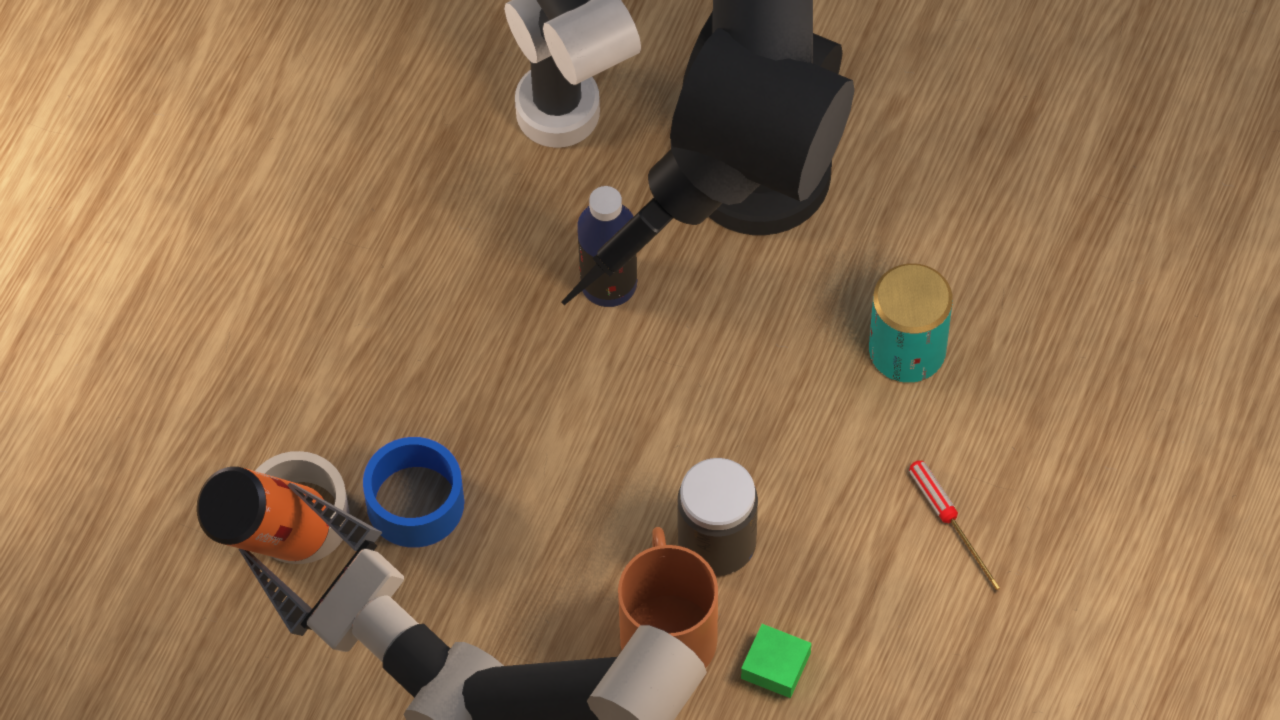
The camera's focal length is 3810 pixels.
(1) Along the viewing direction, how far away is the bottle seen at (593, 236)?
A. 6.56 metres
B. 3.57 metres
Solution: B. 3.57 metres
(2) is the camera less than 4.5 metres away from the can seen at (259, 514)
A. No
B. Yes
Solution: B. Yes
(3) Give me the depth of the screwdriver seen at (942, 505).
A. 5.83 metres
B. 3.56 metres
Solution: B. 3.56 metres
